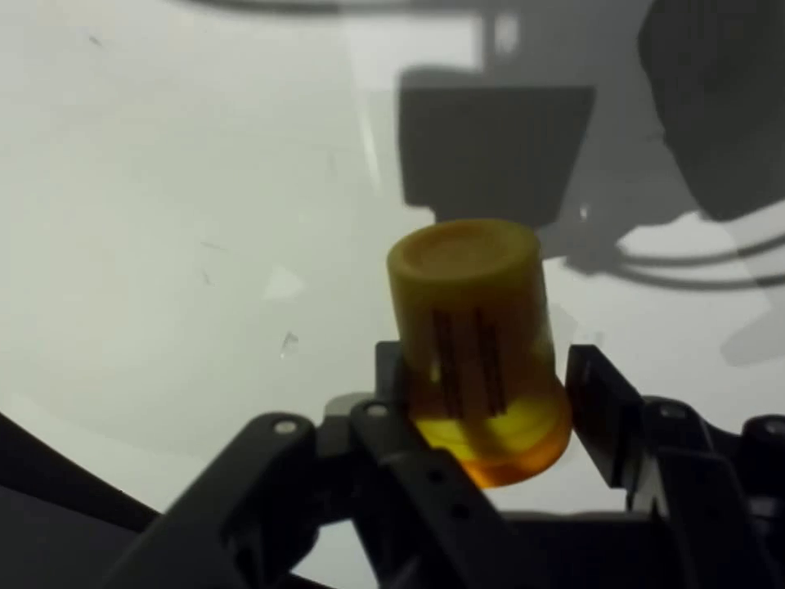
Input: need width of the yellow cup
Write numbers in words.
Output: Four centimetres.
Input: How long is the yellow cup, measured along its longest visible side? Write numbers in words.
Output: Seven centimetres.
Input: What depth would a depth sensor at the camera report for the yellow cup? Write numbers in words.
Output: Fourteen centimetres.
